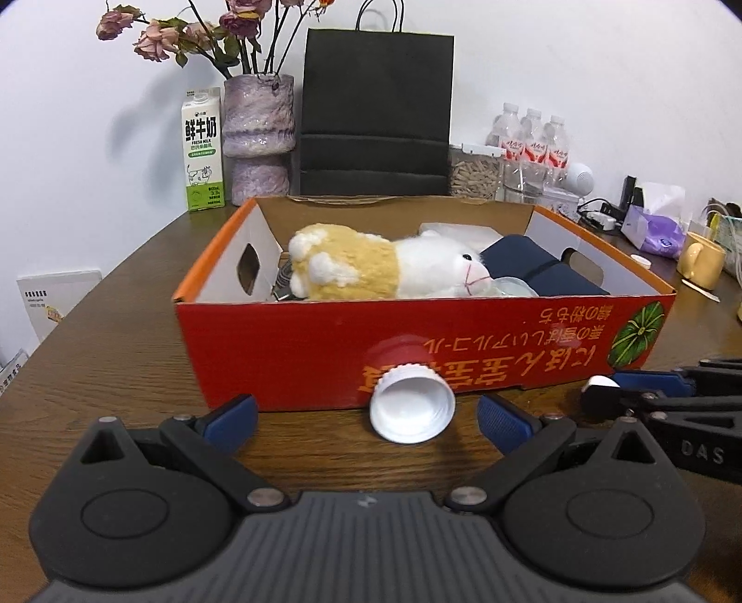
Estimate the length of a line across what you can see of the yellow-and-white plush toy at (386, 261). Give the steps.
Real span ≈ 12.6 cm
Endpoints: (291, 261), (481, 261)
Apparent span = 481 - 291 = 190 px
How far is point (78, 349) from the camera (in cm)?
21.5
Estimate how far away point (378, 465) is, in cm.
15.9
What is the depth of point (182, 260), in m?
0.373
